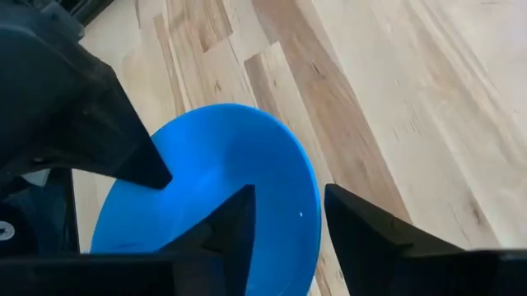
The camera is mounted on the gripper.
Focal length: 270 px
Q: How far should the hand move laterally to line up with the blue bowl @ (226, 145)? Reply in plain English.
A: Measured sideways from the fingers, the position of the blue bowl @ (226, 145) is 3.5 centimeters to the left.
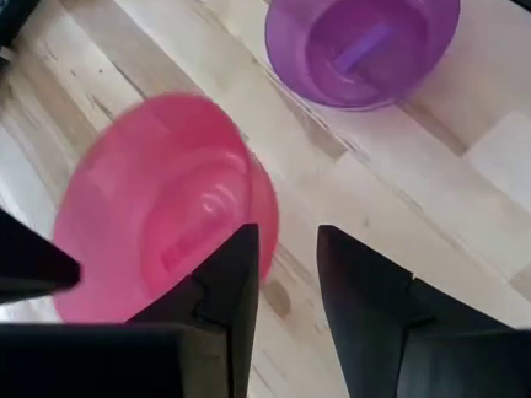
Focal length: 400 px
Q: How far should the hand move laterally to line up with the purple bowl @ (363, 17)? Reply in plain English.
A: Measured sideways from the fingers, the position of the purple bowl @ (363, 17) is 6.8 centimeters to the right.
